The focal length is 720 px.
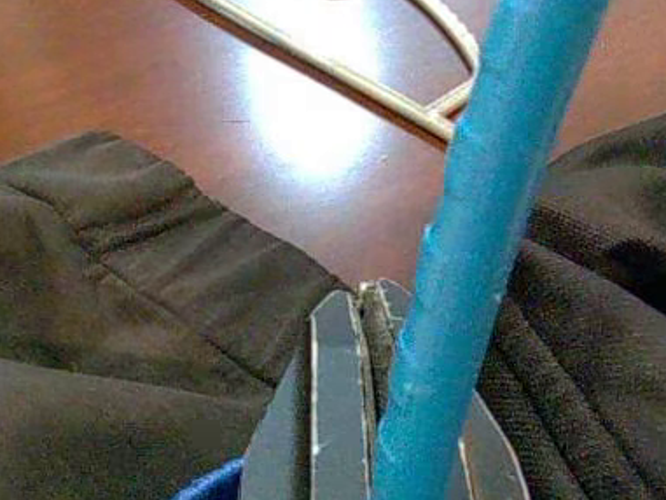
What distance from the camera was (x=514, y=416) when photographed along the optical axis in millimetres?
114

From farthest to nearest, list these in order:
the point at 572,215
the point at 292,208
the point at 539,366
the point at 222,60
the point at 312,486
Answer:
the point at 222,60, the point at 292,208, the point at 572,215, the point at 539,366, the point at 312,486

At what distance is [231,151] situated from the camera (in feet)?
0.89

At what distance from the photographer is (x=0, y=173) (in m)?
0.23

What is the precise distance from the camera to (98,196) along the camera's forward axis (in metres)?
0.22

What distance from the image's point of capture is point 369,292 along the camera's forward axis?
0.302ft

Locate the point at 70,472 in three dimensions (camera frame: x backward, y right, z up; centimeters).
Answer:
(-15.0, -5.5, -4.7)

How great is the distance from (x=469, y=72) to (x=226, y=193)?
0.12m

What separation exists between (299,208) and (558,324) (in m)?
0.14

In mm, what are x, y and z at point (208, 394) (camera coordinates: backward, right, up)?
(-184, -32, -37)

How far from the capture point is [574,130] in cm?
27.8

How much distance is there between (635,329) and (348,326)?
0.06 metres

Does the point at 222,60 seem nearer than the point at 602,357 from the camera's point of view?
No

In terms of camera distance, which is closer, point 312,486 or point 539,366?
point 312,486

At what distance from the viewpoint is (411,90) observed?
295 mm

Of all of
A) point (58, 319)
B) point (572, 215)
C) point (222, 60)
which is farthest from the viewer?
point (222, 60)

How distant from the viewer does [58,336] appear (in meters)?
0.20

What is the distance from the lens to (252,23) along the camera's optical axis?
0.33 m

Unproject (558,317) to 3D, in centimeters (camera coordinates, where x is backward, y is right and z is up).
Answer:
(-12.4, 3.9, -1.1)

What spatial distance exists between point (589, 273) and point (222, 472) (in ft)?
0.24

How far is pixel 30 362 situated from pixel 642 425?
152 millimetres

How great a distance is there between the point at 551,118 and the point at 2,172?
23.2 centimetres

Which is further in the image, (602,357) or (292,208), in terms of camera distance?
(292,208)
